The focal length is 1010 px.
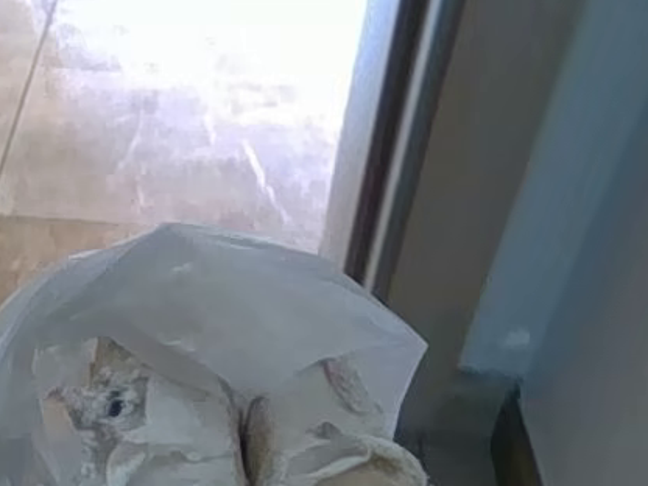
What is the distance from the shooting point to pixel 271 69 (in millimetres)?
1411

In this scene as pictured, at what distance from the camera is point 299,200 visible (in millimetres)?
1208

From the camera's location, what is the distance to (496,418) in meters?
0.960

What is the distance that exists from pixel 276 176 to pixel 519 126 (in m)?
0.517

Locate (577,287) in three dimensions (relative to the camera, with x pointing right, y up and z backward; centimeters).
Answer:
(19.4, -3.7, -84.4)

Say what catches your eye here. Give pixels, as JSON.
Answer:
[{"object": "trash bag", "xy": [7, 461]}]

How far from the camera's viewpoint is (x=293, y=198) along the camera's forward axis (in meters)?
1.207

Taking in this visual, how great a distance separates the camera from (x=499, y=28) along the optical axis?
0.703m

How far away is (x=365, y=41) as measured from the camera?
93.1cm

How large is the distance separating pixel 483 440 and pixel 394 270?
0.230 meters

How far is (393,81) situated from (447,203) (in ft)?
0.337

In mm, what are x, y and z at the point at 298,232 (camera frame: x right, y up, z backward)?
(-34, 11, -1189)

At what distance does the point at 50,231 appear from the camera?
3.635 ft

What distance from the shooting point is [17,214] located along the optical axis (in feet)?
3.680
